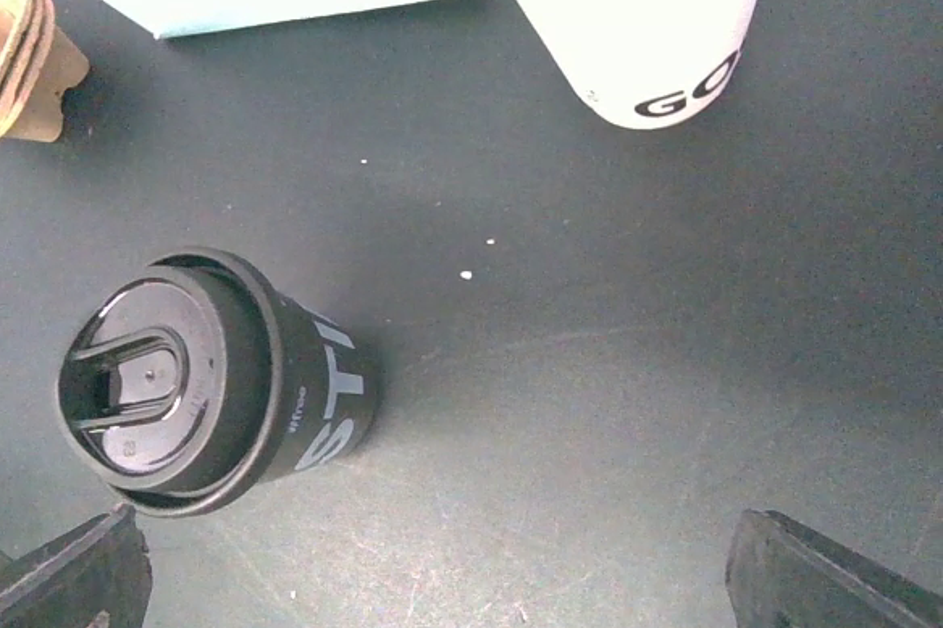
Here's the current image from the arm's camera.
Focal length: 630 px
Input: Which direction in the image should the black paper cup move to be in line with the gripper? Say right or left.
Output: right
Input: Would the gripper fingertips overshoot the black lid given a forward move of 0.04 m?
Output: no
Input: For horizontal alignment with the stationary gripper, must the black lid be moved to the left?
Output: no
